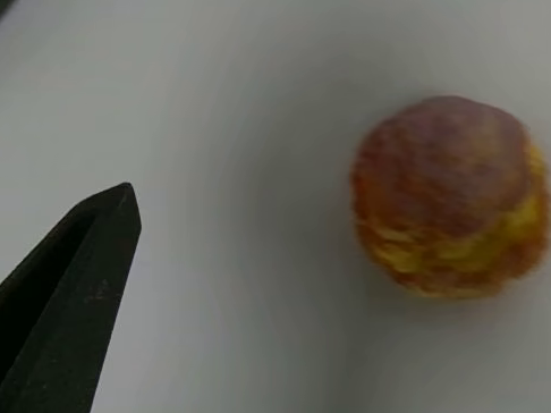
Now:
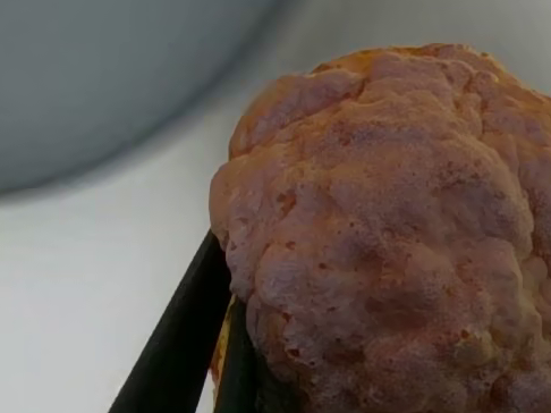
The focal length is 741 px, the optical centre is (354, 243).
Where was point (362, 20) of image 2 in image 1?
out of view
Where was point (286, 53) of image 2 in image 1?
out of view
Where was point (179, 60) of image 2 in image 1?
out of view
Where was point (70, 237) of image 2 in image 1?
out of view
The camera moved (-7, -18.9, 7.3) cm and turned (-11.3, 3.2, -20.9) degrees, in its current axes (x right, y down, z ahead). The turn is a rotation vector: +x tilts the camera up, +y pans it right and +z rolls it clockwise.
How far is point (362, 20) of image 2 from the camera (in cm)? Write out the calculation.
Match in image 1: out of view, so can't triangulate
Depth by eye ~ 24.4 cm
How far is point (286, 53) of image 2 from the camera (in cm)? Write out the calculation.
Match in image 1: out of view, so can't triangulate
Depth by eye ~ 24.1 cm
